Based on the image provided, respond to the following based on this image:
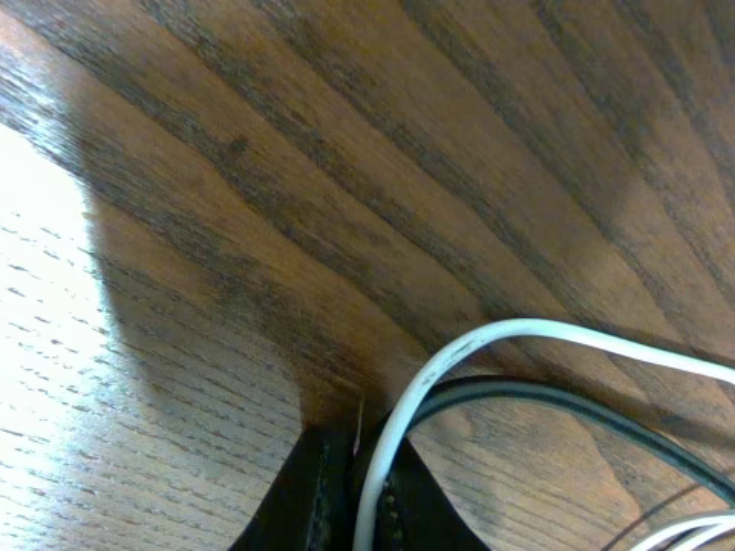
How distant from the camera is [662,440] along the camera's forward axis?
116mm

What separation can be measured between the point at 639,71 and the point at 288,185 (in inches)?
2.09

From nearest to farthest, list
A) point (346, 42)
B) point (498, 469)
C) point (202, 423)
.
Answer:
point (346, 42) → point (202, 423) → point (498, 469)

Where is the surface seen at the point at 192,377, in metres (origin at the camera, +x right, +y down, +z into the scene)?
(-0.029, 0.017, 0.082)

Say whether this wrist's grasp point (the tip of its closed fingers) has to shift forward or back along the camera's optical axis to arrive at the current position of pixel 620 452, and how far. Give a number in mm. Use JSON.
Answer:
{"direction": "forward", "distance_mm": 23}

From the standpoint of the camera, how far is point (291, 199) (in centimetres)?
7.1

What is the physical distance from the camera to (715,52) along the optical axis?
0.243 ft

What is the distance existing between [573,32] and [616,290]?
4.7cm

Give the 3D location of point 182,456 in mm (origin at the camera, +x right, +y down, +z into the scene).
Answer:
(-34, 34, 90)

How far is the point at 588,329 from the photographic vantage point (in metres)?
0.10

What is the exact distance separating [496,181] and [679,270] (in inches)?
1.73

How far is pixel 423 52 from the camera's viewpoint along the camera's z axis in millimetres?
65

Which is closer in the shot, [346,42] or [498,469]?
[346,42]

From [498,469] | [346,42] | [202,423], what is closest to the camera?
[346,42]

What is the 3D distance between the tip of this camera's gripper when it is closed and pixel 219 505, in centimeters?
2.8

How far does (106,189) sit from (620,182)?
77 mm

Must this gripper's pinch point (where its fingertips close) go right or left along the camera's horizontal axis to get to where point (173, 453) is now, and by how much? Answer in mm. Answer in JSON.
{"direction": "left", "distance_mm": 31}

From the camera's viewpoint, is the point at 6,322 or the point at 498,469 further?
the point at 498,469

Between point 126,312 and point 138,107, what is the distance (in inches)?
1.21

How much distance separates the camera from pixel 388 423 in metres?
0.09

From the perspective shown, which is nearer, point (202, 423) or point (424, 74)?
point (424, 74)

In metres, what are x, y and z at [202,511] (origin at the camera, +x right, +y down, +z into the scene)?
(-0.033, 0.048, 0.099)

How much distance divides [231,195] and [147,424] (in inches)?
1.78

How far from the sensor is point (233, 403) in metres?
0.09

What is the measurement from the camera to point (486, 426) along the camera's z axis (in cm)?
10.3

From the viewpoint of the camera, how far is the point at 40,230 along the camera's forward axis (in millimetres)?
65

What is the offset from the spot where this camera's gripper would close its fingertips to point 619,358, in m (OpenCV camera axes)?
(0.056, -0.017, 0.007)
